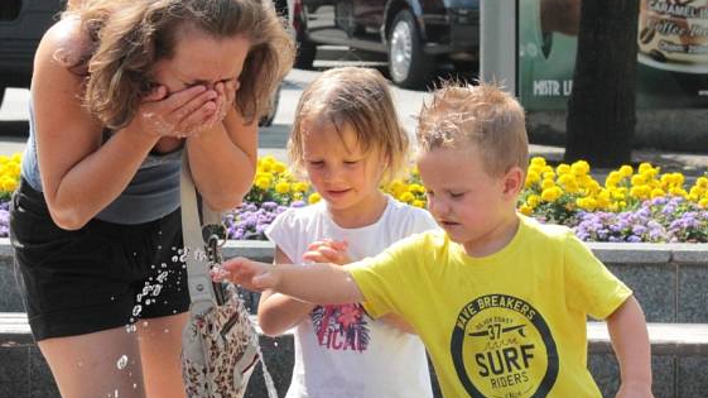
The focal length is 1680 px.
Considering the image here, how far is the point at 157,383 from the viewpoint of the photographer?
158 inches

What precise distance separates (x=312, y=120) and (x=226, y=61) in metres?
0.45

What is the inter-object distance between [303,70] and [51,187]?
16972 millimetres

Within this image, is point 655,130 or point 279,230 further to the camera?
point 655,130

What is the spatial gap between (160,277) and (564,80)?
837 centimetres

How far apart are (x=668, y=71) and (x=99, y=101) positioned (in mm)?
9021

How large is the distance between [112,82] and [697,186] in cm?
377

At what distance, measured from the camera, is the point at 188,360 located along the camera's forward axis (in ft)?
11.9

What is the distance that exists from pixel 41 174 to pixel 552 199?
124 inches

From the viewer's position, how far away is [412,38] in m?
16.0

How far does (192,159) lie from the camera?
12.0ft

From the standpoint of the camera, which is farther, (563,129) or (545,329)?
(563,129)

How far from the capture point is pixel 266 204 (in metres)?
6.40

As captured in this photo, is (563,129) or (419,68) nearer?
(563,129)

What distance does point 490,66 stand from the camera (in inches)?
337

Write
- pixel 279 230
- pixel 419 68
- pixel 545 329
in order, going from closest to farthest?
pixel 545 329 < pixel 279 230 < pixel 419 68

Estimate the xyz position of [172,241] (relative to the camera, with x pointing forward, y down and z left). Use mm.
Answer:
(3899, 100, 422)

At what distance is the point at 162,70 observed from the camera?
339cm

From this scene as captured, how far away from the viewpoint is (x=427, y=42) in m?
15.8

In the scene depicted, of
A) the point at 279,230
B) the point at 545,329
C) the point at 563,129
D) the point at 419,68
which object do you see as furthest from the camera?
the point at 419,68

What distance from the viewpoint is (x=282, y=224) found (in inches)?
155

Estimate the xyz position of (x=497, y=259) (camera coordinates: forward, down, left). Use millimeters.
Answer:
(3367, 121, -288)

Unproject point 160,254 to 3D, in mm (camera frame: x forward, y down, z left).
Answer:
(3861, 128, 444)
